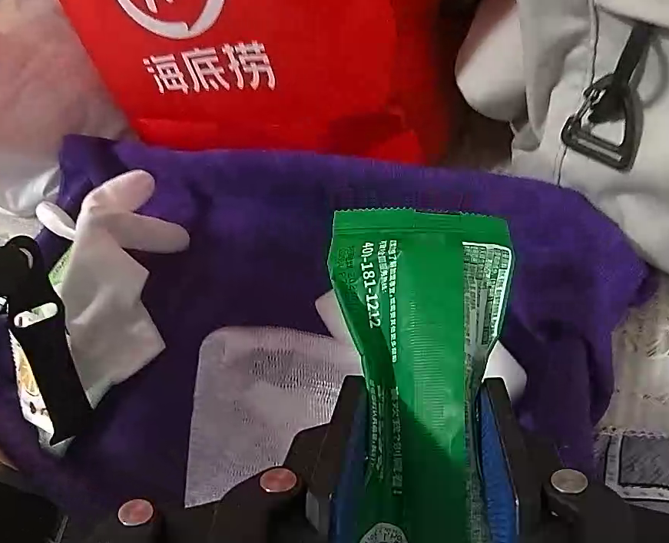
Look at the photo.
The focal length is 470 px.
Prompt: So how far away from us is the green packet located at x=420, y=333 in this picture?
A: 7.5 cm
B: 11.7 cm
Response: B

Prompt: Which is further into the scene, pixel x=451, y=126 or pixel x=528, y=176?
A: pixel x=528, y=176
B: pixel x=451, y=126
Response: B

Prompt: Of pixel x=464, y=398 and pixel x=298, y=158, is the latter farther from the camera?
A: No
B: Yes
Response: B

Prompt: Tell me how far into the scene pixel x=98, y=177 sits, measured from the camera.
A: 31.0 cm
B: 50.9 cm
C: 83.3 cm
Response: A

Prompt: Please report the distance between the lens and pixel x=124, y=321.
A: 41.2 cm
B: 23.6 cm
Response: B

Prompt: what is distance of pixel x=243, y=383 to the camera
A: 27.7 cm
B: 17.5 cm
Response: B

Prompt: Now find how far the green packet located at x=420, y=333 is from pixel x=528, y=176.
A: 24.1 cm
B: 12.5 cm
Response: B

